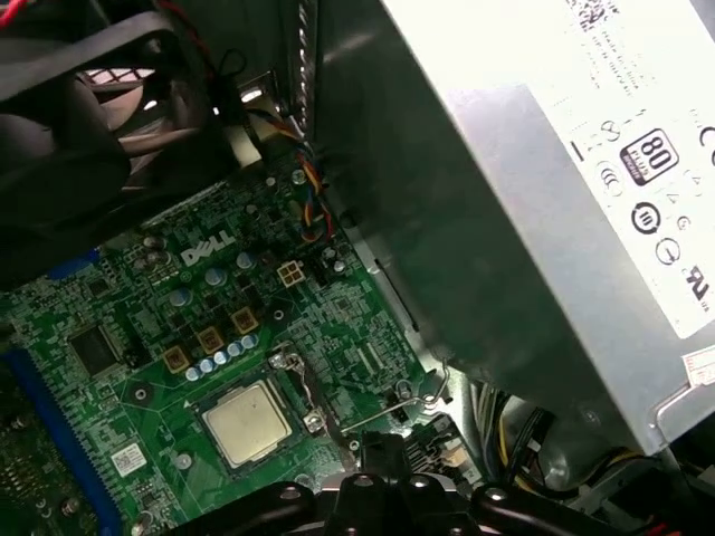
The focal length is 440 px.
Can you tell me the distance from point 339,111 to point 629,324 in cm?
11.3

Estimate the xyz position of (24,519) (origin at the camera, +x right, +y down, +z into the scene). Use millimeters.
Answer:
(-122, 90, 160)

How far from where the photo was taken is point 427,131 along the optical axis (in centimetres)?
10.0

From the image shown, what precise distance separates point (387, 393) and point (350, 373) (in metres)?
0.02

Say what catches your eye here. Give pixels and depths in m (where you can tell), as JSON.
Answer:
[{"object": "cpu", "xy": [244, 421], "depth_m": 0.209}, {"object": "grey power supply", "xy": [535, 179], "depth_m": 0.088}, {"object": "thin wire lever", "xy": [384, 412]}]

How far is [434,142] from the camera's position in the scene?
0.10 metres

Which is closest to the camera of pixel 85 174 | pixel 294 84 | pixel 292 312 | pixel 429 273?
pixel 85 174

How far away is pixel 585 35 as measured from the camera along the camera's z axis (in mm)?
91

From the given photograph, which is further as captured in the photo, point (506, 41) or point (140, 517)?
point (140, 517)

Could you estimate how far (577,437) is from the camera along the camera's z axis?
0.24 m

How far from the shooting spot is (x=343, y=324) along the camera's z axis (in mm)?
223

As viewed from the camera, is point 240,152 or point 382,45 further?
point 240,152

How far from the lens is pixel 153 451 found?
209mm

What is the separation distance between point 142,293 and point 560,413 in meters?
0.19

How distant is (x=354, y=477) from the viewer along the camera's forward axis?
108mm

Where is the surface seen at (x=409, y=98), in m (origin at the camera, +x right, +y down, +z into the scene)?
(0.012, -0.040, 0.100)

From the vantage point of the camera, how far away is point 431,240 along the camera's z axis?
0.454 feet
